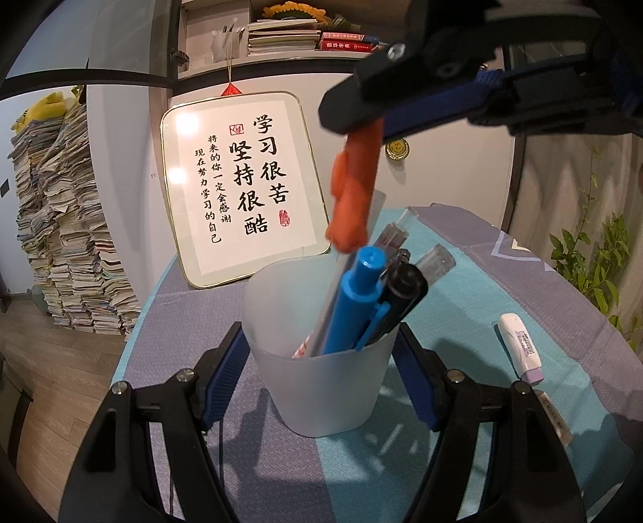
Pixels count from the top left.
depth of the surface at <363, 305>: 67 mm
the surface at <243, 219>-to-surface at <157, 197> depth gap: 217 mm
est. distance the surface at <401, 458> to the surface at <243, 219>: 278 mm
